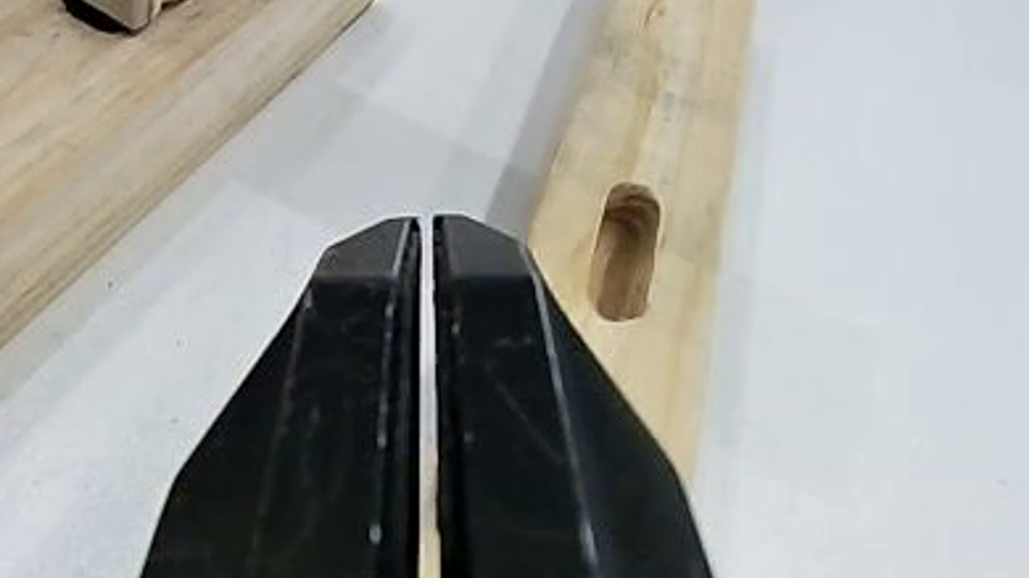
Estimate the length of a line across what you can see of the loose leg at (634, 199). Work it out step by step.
Physical span ≈ 3.6 cm
Opposite edges: (538, 187), (727, 212)
Span in the image = sqrt((727 - 538)^2 + (212 - 187)^2) = 191 px
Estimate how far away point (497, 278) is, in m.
0.078
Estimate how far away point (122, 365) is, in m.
0.146
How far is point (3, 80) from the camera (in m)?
0.149
